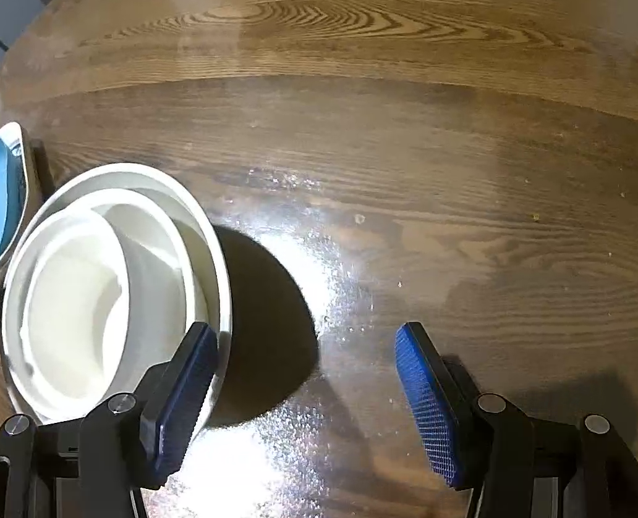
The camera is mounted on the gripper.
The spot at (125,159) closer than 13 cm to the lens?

no

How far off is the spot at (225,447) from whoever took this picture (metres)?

0.164 m

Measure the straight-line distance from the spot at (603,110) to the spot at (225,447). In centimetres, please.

27.8 cm

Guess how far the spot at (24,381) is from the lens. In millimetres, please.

119 mm

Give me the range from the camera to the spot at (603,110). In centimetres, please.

16.6 cm

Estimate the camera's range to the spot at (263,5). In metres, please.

0.237 m

